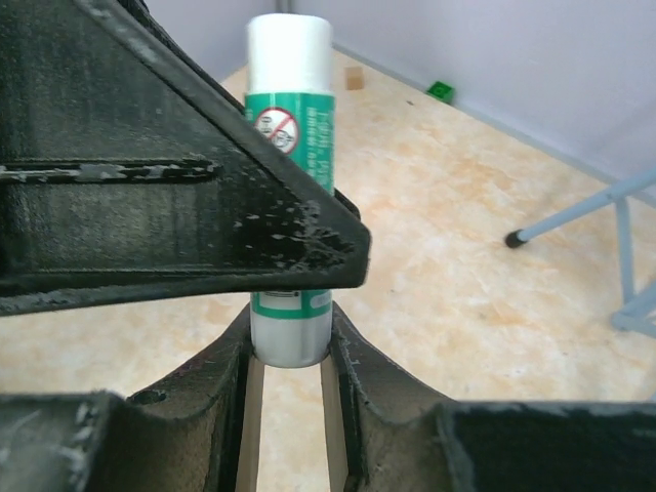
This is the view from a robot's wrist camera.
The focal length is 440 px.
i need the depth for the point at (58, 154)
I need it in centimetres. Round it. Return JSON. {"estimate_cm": 8}
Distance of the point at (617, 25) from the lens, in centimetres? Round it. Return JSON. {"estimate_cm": 51}
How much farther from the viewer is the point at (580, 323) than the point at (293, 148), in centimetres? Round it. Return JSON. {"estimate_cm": 40}
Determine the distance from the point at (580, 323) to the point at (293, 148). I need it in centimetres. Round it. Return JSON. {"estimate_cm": 50}
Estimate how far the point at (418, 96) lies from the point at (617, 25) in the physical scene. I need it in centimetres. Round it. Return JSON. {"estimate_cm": 26}
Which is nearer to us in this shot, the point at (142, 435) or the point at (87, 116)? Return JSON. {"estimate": "point at (142, 435)"}
